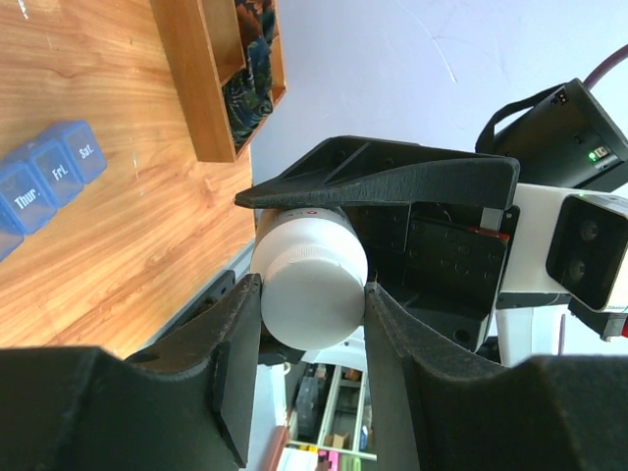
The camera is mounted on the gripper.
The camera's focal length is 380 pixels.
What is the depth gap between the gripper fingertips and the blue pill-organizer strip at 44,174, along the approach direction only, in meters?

Approximately 0.098 meters

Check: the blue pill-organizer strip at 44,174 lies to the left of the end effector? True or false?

True

